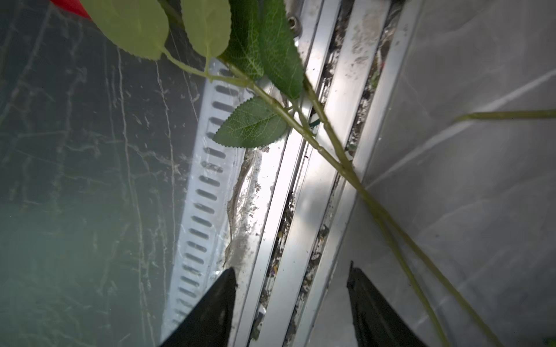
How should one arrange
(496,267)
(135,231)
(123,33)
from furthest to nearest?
(135,231)
(496,267)
(123,33)

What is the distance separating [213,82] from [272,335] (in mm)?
198

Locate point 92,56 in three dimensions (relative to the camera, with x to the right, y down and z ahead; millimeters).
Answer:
(-151, -79, 147)

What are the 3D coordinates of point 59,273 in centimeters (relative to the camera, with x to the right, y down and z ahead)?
(-22.2, 9.5, 18.6)

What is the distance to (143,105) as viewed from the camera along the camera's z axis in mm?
147

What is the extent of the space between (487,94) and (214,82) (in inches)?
6.91

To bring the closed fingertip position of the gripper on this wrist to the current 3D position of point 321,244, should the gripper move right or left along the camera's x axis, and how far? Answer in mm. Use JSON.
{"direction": "right", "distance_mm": 25}

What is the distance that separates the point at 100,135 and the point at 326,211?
0.189 meters

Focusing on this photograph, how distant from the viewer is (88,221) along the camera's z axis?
17.2 centimetres

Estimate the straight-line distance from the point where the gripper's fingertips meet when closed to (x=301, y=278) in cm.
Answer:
7.0

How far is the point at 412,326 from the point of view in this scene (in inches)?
5.90

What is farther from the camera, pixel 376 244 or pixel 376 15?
pixel 376 244

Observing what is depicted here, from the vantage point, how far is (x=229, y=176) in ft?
0.480

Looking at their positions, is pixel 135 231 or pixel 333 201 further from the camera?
pixel 135 231

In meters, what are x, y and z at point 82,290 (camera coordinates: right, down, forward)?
(-0.200, 0.110, 0.186)

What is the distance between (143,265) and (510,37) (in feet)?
1.001

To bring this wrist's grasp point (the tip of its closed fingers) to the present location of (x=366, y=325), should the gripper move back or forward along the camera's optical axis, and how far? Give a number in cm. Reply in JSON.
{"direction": "back", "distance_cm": 2.8}

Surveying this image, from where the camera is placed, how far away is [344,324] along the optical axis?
15.8cm

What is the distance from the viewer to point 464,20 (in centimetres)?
11.4

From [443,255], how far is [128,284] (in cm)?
26.3

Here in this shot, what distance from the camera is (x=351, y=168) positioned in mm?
137

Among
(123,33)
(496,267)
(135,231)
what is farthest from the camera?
(135,231)

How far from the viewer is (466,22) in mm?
114

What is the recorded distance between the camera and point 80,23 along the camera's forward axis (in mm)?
144

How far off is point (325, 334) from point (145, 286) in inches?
6.42

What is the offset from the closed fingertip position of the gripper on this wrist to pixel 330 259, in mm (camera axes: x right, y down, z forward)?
(31, 16, 56)

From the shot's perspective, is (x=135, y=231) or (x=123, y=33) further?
(x=135, y=231)
